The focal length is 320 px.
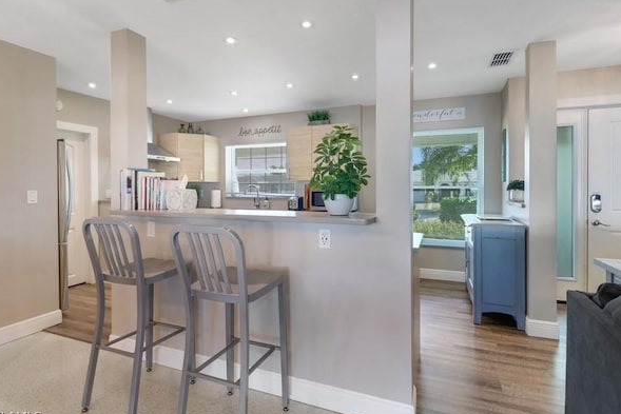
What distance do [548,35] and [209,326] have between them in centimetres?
372

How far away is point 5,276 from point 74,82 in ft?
7.93

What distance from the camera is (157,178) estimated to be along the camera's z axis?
267 centimetres

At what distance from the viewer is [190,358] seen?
169cm

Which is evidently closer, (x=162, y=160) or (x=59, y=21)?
(x=59, y=21)

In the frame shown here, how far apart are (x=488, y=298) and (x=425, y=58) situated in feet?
8.25

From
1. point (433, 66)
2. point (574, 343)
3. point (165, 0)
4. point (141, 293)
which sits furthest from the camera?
point (433, 66)

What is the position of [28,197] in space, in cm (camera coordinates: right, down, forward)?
(-271, -9, 307)

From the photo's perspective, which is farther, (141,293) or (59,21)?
(59,21)

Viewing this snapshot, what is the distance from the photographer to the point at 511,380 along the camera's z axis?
89.4 inches

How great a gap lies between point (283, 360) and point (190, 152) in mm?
4642

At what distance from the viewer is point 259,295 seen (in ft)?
5.72

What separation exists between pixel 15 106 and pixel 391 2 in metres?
3.39

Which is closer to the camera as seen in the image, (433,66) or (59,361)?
(59,361)

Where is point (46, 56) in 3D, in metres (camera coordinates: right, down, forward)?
(-2.62, -1.50, 3.17)

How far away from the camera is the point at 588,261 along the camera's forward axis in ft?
12.2

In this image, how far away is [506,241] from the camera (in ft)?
10.4

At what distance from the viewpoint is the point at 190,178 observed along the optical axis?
18.8 feet

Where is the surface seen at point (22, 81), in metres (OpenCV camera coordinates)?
(-2.71, -1.18, 3.00)

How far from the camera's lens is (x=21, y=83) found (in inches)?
118

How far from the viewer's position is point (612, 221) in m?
3.62

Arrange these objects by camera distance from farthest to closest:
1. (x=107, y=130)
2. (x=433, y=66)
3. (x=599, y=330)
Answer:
(x=107, y=130) → (x=433, y=66) → (x=599, y=330)

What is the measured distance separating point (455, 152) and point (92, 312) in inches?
203
